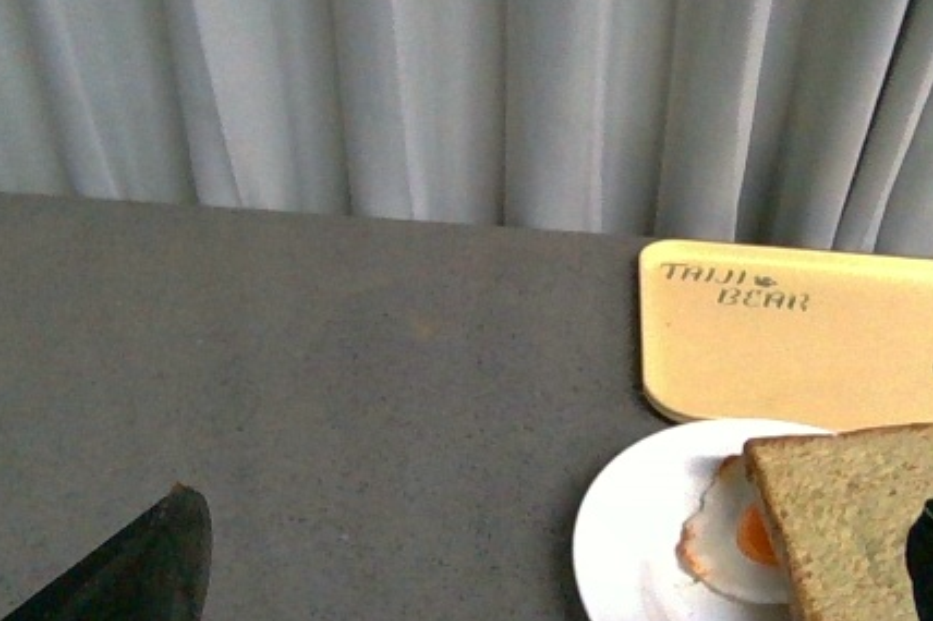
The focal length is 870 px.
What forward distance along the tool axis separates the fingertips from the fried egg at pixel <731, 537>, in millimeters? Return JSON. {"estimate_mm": 222}
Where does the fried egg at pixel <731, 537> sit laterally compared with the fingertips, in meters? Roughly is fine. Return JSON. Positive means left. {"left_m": -0.11}
